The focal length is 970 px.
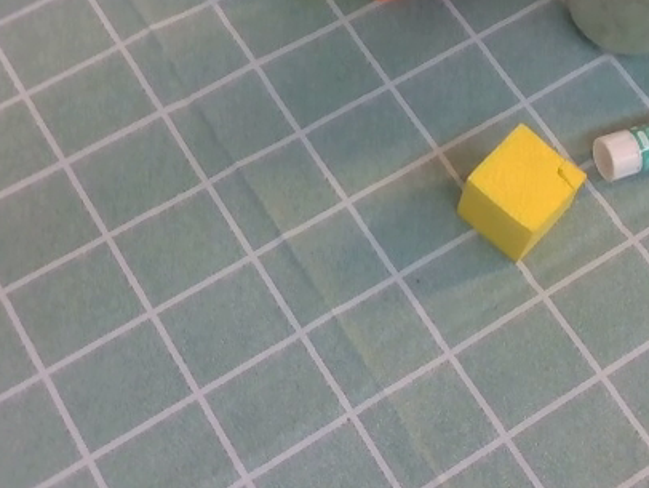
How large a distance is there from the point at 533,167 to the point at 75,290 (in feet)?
0.634

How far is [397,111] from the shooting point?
435mm

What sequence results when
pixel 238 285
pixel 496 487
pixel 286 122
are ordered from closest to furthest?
1. pixel 496 487
2. pixel 238 285
3. pixel 286 122

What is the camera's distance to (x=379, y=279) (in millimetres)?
407

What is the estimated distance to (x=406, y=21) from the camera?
45.2 centimetres

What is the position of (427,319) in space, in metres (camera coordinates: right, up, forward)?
(0.043, -0.031, 0.401)

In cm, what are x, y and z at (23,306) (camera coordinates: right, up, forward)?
(-12.2, -2.5, 40.3)

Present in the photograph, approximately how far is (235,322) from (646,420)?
170 millimetres

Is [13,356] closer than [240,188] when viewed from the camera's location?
Yes

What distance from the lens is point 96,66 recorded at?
17.45 inches

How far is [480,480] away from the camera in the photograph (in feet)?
1.241

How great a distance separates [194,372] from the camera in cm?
39.3

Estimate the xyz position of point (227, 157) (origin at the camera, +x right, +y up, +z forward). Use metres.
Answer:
(-0.042, 0.038, 0.427)

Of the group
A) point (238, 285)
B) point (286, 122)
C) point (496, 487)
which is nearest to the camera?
point (496, 487)

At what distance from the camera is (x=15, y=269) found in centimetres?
40.9

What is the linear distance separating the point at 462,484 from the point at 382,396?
1.81 inches

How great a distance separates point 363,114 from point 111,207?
0.385 feet

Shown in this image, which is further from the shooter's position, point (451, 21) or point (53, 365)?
point (451, 21)

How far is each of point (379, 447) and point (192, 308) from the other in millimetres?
95

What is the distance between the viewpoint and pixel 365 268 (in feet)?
1.340

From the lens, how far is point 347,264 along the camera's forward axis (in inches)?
16.11

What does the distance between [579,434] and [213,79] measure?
22.1 cm
